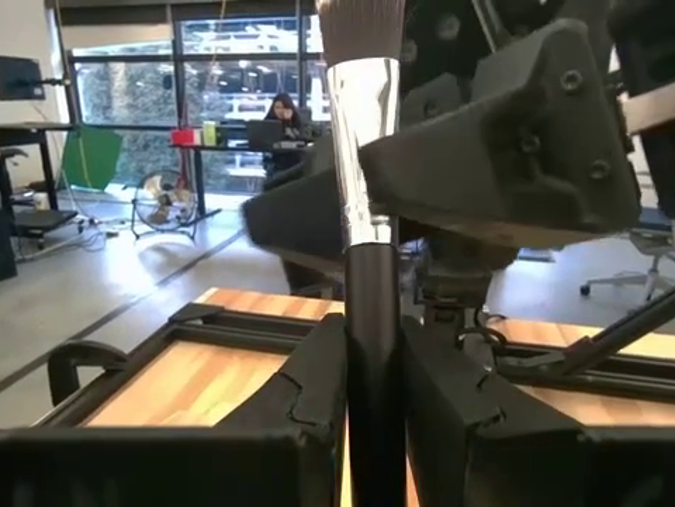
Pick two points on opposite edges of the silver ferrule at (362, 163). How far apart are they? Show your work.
True size ≈ 3.9 cm
Endpoints: (362, 59), (362, 242)
Apparent size = 242 − 59 = 183 px
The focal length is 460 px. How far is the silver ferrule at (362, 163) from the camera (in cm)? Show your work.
Distance from the camera = focal length × true size ÷ apparent size = 460 × 3.9 ÷ 183 = 9.8 cm
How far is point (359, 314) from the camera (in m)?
0.09
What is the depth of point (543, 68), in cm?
11.7
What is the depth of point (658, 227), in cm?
241.2
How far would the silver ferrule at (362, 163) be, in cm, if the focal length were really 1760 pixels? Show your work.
Distance from the camera = focal length × true size ÷ apparent size = 1760 × 3.9 ÷ 183 = 37.5 cm
